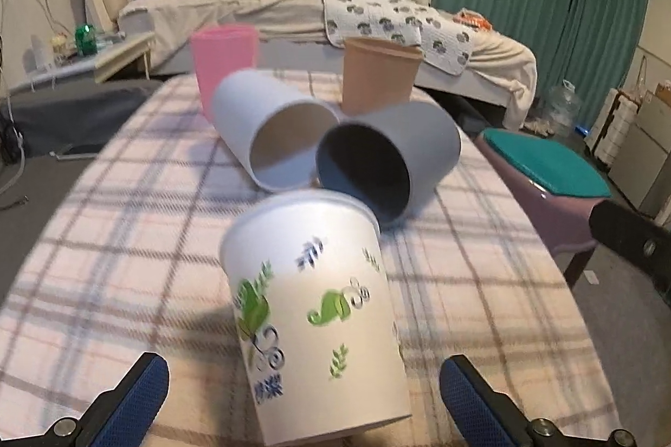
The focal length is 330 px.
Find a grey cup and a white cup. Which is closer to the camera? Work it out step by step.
Grey cup: pixel (389, 159), depth ≈ 24.6 cm
White cup: pixel (302, 259), depth ≈ 10.8 cm
Compare the depths: 10.8 < 24.6
Closer: white cup
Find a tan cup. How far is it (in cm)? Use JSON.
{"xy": [380, 71], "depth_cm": 28.7}
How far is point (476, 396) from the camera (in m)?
0.08
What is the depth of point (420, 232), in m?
0.22
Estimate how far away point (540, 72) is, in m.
2.39
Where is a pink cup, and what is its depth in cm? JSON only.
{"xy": [226, 49], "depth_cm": 25.3}
